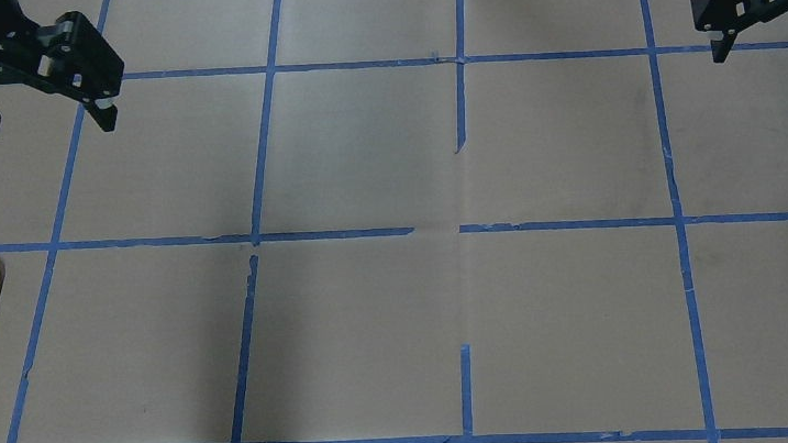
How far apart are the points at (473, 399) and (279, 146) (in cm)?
39.4
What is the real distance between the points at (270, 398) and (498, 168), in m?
0.367
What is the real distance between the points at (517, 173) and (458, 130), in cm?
9.4
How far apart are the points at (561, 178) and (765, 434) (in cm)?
35.2
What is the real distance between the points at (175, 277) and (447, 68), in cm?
42.0
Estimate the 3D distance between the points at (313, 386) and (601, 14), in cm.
59.2
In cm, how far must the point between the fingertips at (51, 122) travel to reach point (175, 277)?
31.8
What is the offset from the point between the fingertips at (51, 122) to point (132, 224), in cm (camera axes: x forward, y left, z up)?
31.9, 6.8, -7.2
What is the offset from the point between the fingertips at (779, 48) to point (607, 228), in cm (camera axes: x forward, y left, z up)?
30.2, 6.5, -12.8
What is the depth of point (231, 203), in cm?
91.4
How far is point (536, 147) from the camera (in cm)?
92.3
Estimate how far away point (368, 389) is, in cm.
81.0
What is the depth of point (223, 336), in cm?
84.4
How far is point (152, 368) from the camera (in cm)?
83.6
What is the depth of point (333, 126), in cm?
95.1
